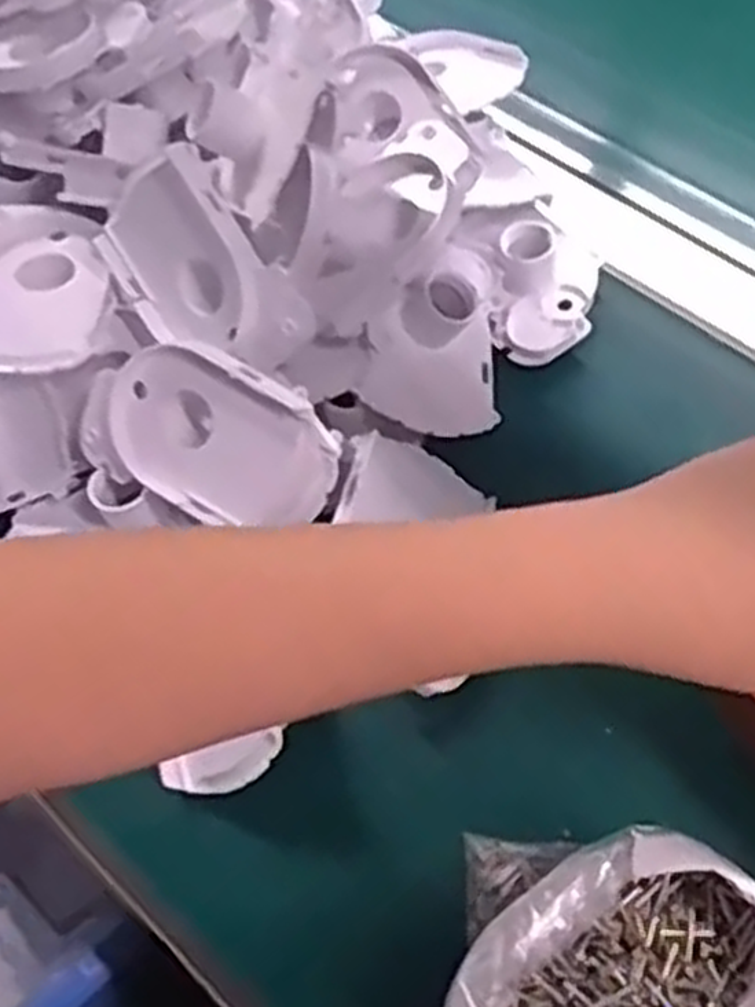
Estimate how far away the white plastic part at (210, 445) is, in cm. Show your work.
Opposite edges: (114, 377), (327, 500)
Physical size ≈ 10.1 cm
Size in pixels = √((327 - 114)² + (500 - 377)²) = 246 px
Focal length ≈ 1070 px
Distance from the camera = focal length × physical size / size in pixels = 1070 × 10.1 / 246 = 43.9 cm
